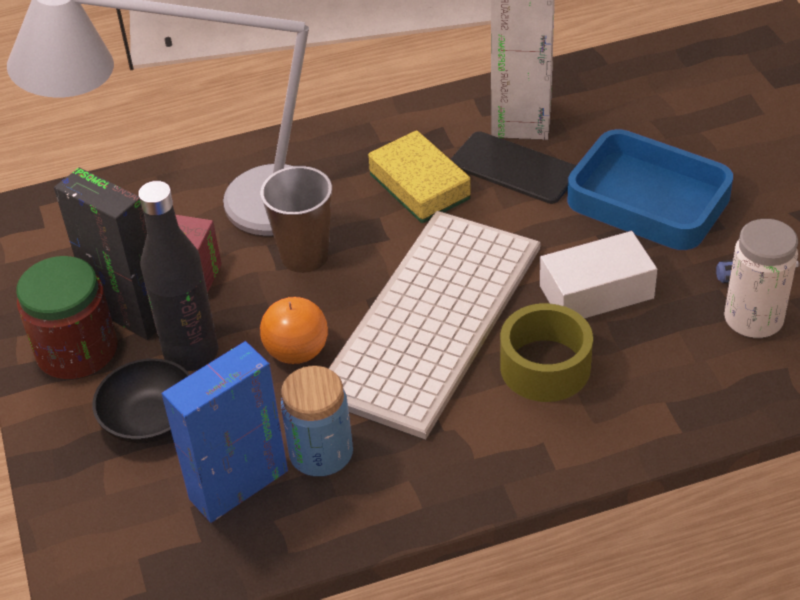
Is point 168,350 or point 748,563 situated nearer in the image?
point 168,350

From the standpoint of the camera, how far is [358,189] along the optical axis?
1730 mm

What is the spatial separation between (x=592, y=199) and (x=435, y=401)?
33.6cm

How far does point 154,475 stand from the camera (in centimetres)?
145.0

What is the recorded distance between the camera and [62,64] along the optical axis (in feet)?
4.940

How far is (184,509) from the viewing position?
141.9 centimetres

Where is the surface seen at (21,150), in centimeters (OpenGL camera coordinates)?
(-80.5, 31.8, -307.7)

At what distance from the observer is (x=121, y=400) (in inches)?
59.45

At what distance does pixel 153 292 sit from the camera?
4.803 ft

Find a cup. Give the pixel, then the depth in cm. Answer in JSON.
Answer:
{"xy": [302, 228], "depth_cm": 157.6}

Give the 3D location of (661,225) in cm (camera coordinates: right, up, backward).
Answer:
(29.3, 8.4, -162.2)

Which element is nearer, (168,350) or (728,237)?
(168,350)

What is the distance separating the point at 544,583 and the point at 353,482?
36.63 inches

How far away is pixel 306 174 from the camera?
1.611 m

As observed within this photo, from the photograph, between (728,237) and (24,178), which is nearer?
(728,237)

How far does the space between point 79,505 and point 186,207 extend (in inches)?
17.09

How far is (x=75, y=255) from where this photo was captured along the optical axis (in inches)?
61.05

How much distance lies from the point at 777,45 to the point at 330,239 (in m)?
0.664
